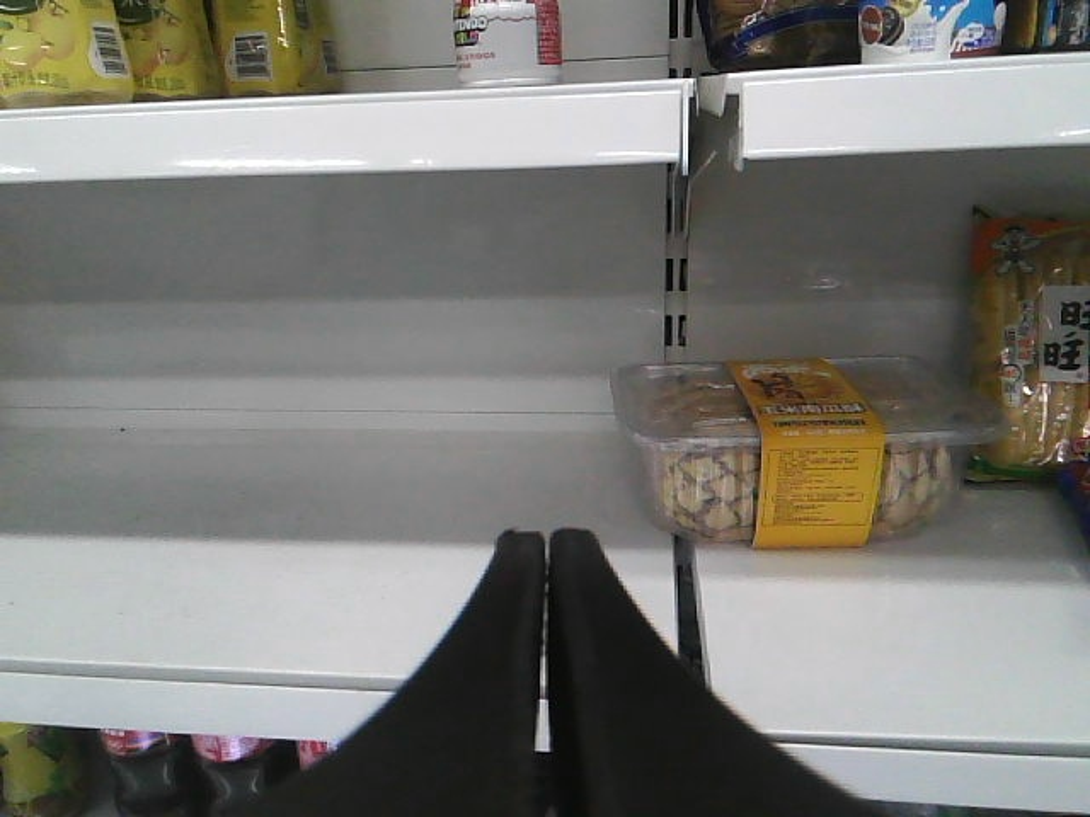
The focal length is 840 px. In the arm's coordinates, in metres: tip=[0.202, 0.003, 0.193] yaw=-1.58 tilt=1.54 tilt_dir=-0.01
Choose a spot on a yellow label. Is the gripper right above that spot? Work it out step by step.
Yellow label: pixel (823, 438)
Spot straight below the gripper: below the image
Offset right in the image ≈ 0.170 m
Offset up in the image ≈ 0.356 m
Image right, in the arm's axes = (cos(yaw), sin(yaw)) = (cos(-1.58), sin(-1.58)) = (-0.009, -1.000)
Image up, in the arm's axes = (-sin(yaw), cos(yaw)) = (1.000, -0.009)
Move = offset right * image right + offset up * image up = 0.170 * (-0.009, -1.000) + 0.356 * (1.000, -0.009) = (0.354, -0.173) m
Target = tip + move = (0.202, 0.003) + (0.354, -0.173) = (0.556, -0.170) m
Length of the move = sqrt(0.354^2 + (-0.173)^2) = 0.394 m
Lined up (within 0.02 m)? 0.394 >= 0.02, so no
